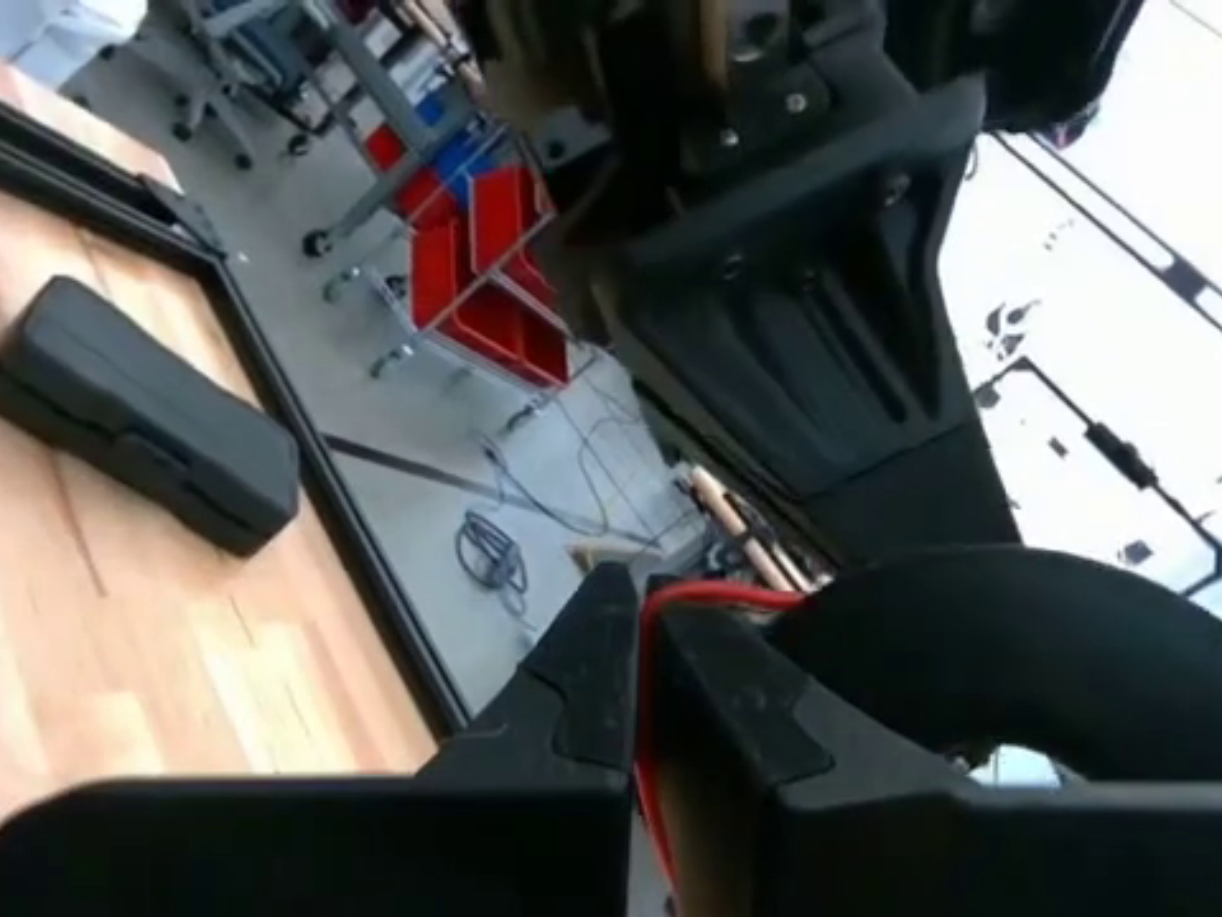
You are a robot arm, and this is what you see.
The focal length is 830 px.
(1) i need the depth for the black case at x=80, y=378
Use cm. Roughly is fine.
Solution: 37 cm
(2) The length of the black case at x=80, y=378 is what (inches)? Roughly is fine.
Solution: 6 in
